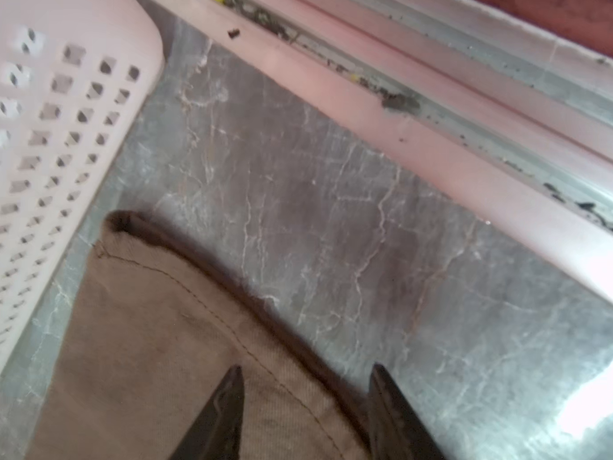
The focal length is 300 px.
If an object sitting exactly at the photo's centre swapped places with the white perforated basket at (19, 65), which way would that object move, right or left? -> Left.
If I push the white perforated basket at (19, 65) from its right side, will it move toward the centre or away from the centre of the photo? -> Away from the centre.
